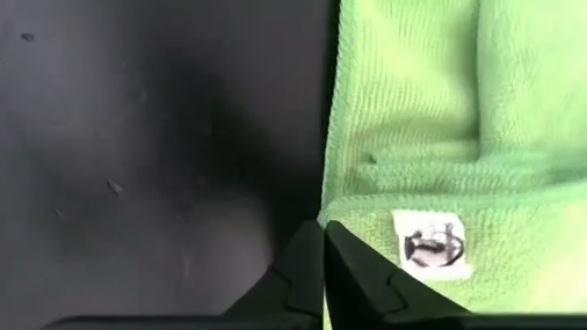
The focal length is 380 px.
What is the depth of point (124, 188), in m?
0.12
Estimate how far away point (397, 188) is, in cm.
12.3
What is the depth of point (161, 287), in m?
0.13
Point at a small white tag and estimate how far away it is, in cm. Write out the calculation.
Position in the image: (430, 233)
Edges: (427, 211), (438, 279)
Size in the image = sqrt((438 - 427)**2 + (279 - 211)**2) = 69 px
Actual size ~ 2.3 cm
Depth = focal length * actual size / size in the image = 380 * 2.3 / 69 = 12.7 cm
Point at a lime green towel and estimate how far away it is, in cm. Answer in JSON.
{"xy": [492, 129], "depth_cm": 12.4}
